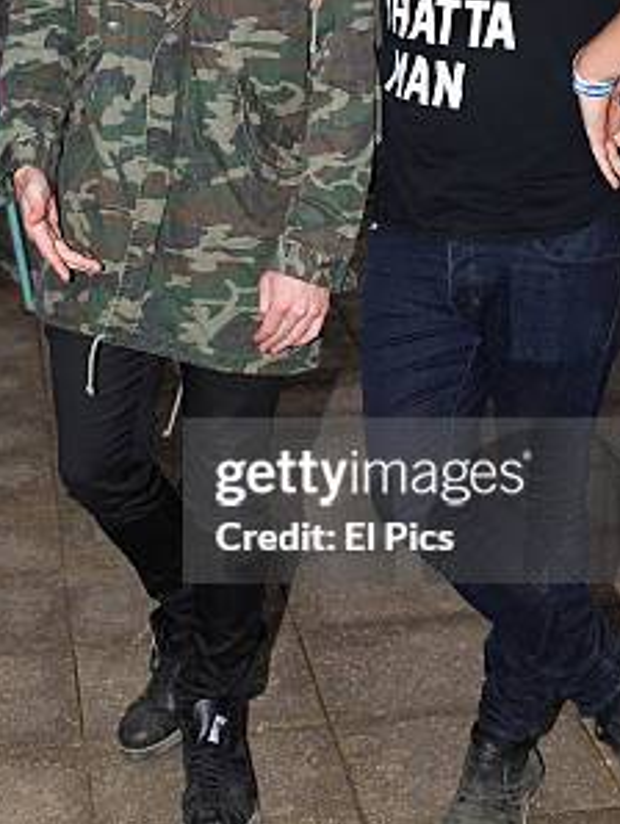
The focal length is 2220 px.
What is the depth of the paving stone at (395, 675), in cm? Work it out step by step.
Edges: (314, 670), (480, 666)
Physical size ≈ 31.2 cm
Size in the image = √((480 − 314)² + (670 − 666)²) = 166 px
Depth = focal length × physical size / size in the image = 2220 × 31.2 / 166 = 417.3 cm
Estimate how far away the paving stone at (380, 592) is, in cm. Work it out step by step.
Edges: (288, 610), (464, 605)
Physical size ≈ 35.7 cm
Size in the image = √((464 − 288)² + (610 − 605)²) = 176 px
Depth = focal length × physical size / size in the image = 2220 × 35.7 / 176 = 450.3 cm
